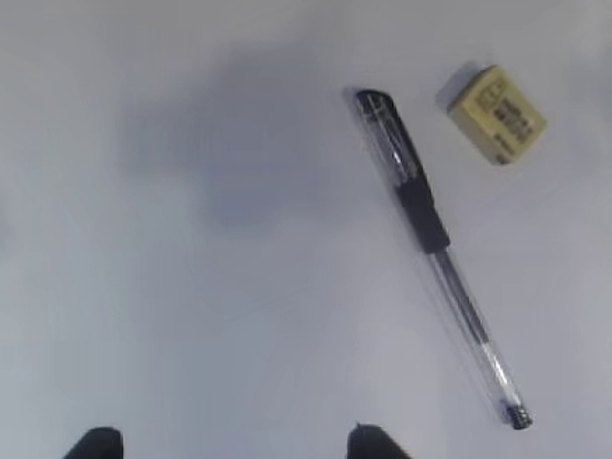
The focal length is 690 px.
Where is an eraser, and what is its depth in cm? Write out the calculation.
Location: (496, 112)
Edges: (468, 82), (526, 150)
Size in pixels = √((526 − 468)² + (150 − 82)²) = 89 px
Actual size ≈ 3.5 cm
Distance from the camera = focal length × actual size / size in pixels = 690 × 3.5 / 89 = 27.1 cm
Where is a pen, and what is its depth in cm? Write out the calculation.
Location: (441, 256)
Edges: (367, 90), (521, 428)
Size in pixels = √((521 − 367)² + (428 − 90)²) = 371 px
Actual size ≈ 14.9 cm
Distance from the camera = focal length × actual size / size in pixels = 690 × 14.9 / 371 = 27.7 cm
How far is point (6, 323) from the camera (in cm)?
24.6
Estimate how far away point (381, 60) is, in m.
0.27
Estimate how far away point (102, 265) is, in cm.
25.1
